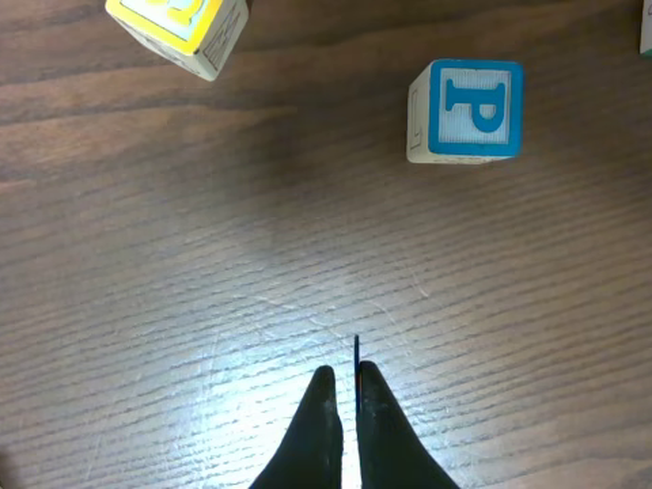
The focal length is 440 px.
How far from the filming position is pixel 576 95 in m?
0.167

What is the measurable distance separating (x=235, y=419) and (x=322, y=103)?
4.96 inches

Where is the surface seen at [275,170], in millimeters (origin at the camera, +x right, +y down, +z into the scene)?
(-19, -28, 166)

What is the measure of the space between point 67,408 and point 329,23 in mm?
176

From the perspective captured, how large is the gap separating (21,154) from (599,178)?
0.721 ft

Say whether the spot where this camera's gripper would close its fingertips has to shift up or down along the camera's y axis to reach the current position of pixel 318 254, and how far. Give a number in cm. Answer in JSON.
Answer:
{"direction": "up", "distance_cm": 3.1}

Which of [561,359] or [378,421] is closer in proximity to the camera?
[378,421]

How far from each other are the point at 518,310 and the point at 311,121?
0.110m

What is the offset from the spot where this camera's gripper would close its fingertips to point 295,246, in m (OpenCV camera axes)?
(-0.014, -0.034, 0.074)

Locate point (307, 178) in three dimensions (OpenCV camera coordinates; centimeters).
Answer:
(-0.7, -2.5, 16.6)

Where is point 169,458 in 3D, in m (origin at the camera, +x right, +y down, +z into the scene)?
(-0.062, 0.084, 0.174)

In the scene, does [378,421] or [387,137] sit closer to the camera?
[378,421]

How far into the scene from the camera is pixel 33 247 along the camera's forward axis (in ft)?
0.541

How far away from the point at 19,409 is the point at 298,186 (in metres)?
0.136

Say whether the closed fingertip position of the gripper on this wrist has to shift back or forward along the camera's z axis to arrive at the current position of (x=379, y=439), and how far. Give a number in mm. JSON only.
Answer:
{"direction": "back", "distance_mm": 32}

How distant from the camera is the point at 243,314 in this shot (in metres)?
0.170

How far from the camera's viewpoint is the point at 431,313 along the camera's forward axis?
17.3 cm

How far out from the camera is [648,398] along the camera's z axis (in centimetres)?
18.0

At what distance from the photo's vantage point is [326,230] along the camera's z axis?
16.8 centimetres

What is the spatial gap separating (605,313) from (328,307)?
0.113 meters

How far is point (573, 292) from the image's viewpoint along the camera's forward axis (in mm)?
174

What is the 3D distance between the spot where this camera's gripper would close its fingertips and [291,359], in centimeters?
8.0

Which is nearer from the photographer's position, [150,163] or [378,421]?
[378,421]

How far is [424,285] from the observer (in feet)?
0.564

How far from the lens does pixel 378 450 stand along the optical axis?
6.1 cm
